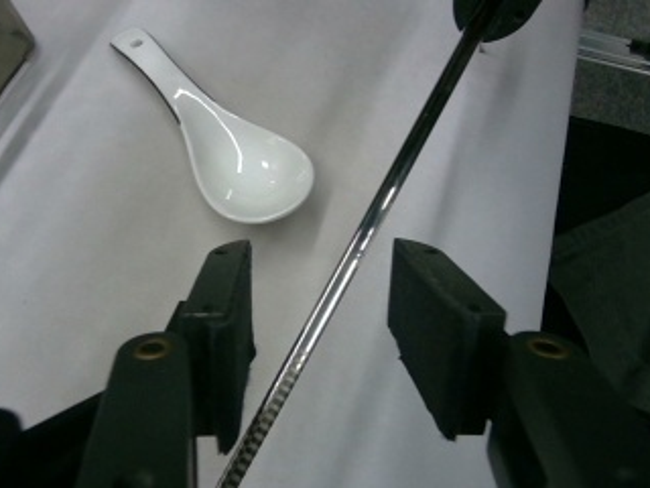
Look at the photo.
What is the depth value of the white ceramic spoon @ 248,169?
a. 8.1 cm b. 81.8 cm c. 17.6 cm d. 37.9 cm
c.
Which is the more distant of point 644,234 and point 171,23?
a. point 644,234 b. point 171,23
a.
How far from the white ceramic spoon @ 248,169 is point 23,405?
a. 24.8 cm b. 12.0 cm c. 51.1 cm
b.
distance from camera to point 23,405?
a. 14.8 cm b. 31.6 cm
a.
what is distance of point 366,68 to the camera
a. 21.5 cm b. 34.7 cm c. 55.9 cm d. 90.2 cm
a.
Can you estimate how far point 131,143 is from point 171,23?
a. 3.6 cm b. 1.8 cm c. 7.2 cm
c.
